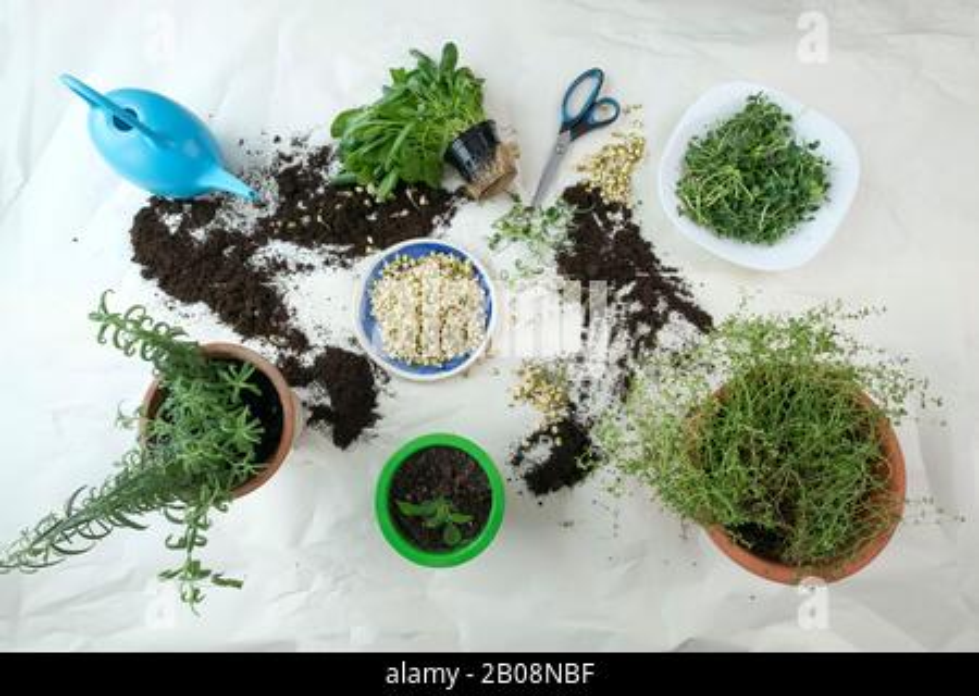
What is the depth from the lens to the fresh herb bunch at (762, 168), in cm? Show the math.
Opposite edges: (699, 226), (817, 140)
Real size across the line of sight: about 21.4 cm
Size in pixels = sqrt((817 - 699)^2 + (226 - 140)^2) = 146 px
Focal length: about 870 px
Depth = focal length * real size / size in pixels = 870 * 21.4 / 146 = 127.5 cm
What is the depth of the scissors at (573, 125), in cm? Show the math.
Opposite edges: (619, 103), (529, 206)
Real size across the line of sight: about 21.2 cm
Size in pixels = sqrt((619 - 529)^2 + (206 - 103)^2) = 137 px
Depth = focal length * real size / size in pixels = 870 * 21.2 / 137 = 134.6 cm
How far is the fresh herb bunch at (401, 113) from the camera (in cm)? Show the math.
Opposite edges: (338, 184), (471, 69)
Real size across the line of sight: about 25.9 cm
Size in pixels = sqrt((471 - 338)^2 + (184 - 69)^2) = 176 px
Depth = focal length * real size / size in pixels = 870 * 25.9 / 176 = 128.0 cm
